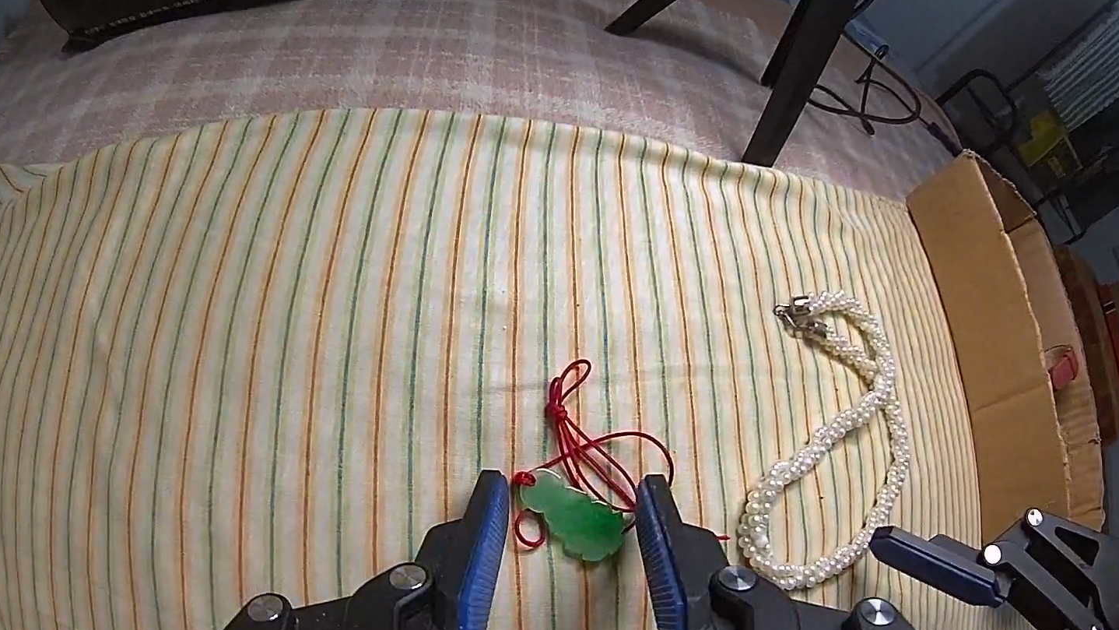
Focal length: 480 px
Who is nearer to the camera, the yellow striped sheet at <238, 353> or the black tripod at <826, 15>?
The yellow striped sheet
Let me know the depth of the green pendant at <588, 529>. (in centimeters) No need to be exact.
13 cm
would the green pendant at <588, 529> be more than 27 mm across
No
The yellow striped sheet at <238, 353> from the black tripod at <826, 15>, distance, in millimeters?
251 mm
